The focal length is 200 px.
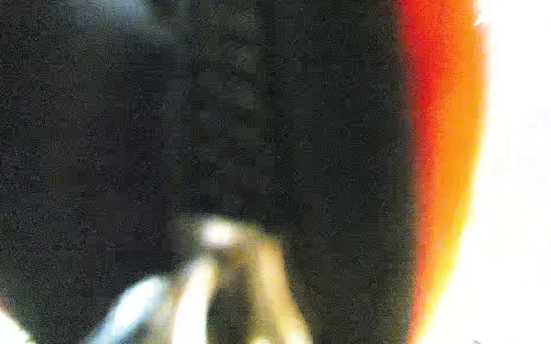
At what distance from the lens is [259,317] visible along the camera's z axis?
0.068 metres

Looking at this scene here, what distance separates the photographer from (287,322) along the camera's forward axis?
0.066 metres

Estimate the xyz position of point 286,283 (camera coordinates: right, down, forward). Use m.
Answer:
(0.004, 0.037, 0.070)

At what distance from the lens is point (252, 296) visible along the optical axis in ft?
0.199

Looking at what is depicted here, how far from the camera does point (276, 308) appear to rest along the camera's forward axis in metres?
0.071

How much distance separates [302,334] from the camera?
6.1cm

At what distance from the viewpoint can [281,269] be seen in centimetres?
6.8

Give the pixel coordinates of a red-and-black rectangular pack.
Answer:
(267, 119)

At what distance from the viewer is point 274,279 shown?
0.065m

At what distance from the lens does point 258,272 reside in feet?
0.202

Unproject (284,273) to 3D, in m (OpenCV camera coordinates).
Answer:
(0.003, 0.033, 0.069)
